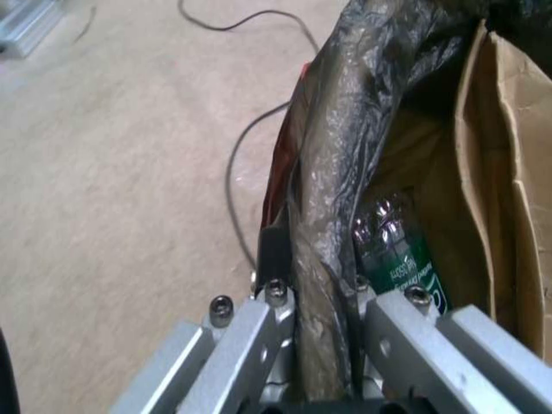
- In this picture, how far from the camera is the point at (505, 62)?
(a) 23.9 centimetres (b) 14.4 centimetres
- b
